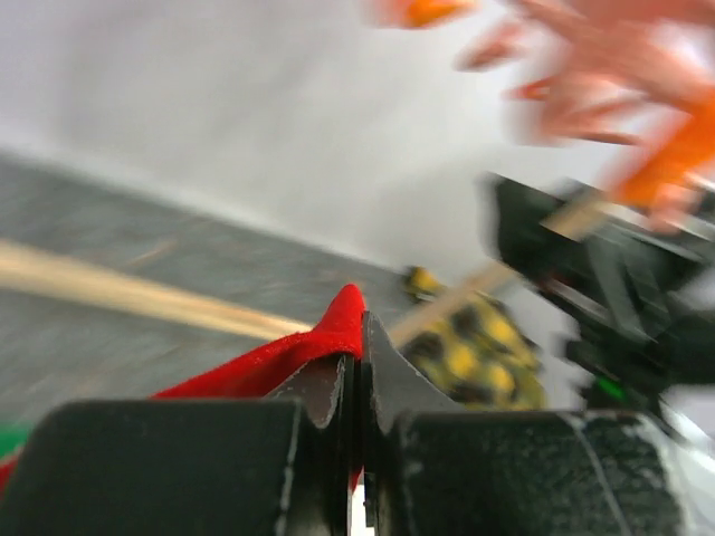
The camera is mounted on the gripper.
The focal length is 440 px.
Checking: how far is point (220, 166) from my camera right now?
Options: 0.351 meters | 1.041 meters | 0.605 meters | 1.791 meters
0.605 meters
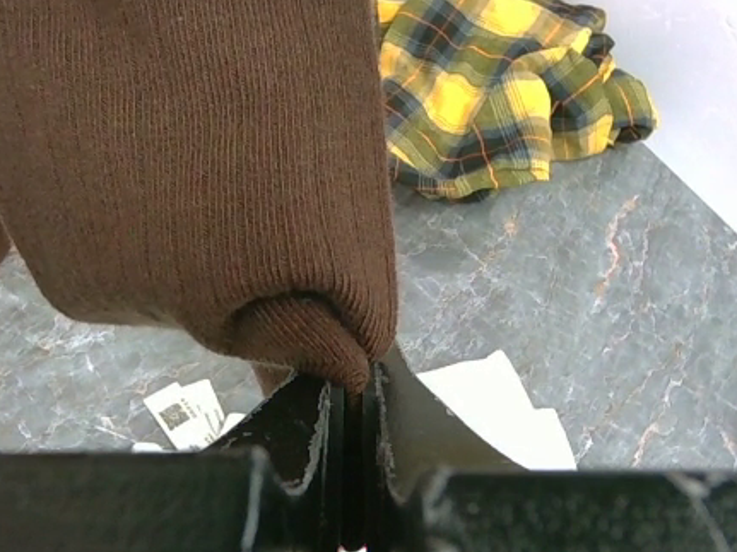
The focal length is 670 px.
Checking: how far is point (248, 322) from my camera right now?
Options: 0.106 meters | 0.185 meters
0.106 meters
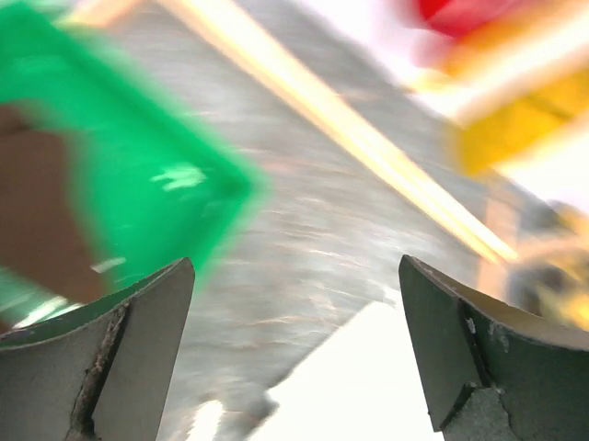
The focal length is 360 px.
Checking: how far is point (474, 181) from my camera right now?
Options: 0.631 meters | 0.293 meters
0.631 meters
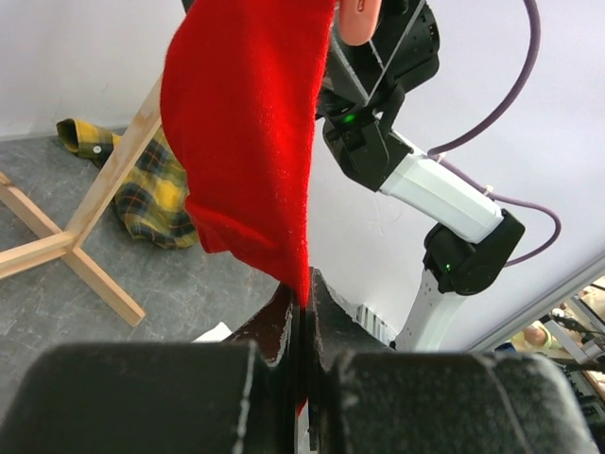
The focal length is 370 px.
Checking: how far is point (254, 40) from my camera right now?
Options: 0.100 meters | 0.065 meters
0.100 meters
